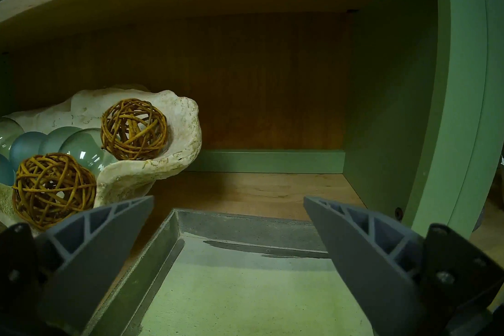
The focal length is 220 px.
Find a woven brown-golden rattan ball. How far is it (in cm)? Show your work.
Location: (133, 134)
Edge pixels: (101, 128), (167, 129)
Apparent span = sqrt((167 - 101)^2 + (129 - 128)^2) = 66 px
True span: about 7.3 cm
Depth = focal length * true span / apparent span = 220 * 7.3 / 66 = 24.3 cm
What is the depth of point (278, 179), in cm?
48.1
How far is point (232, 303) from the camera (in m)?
0.225
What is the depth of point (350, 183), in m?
0.446
